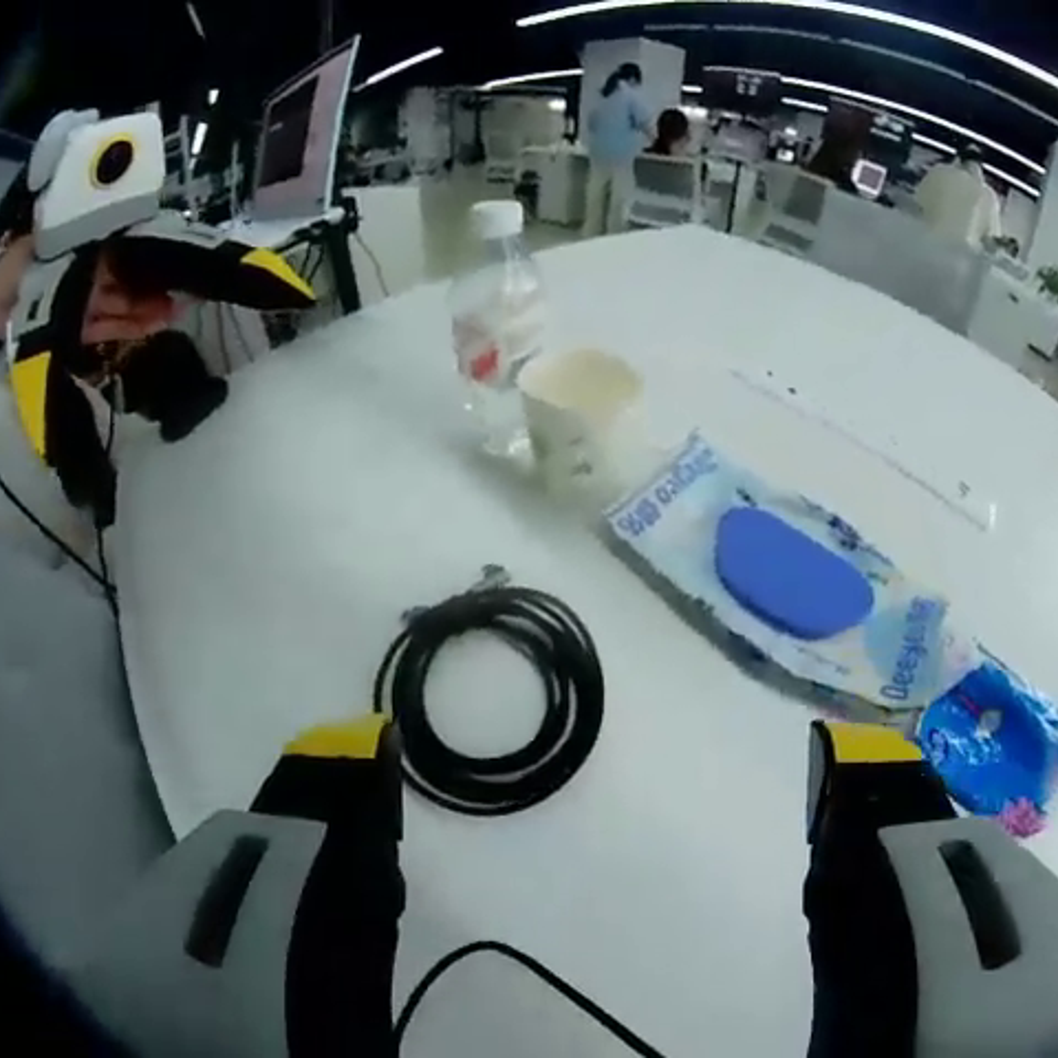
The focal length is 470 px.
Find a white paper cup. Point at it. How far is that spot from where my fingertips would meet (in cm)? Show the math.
Where the fingertips would meet: pixel (633, 704), depth: about 12.8 cm
White paper cup: pixel (580, 395), depth: about 26.9 cm
Forward = object depth - fingertip depth = 26.9 - 12.8 = 14.1 cm
Right of the fingertips: about -2.0 cm
Down from the fingertips: about -12.5 cm
Straight-line distance = sqrt(forward^2 + right^2 + down^2) = sqrt(14.1^2 + (-2.0)^2 + (-12.5)^2) = 18.9 cm
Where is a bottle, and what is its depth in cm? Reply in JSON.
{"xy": [497, 298], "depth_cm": 24.7}
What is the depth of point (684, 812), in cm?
17.7
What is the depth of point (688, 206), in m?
2.274
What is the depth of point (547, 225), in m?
3.722
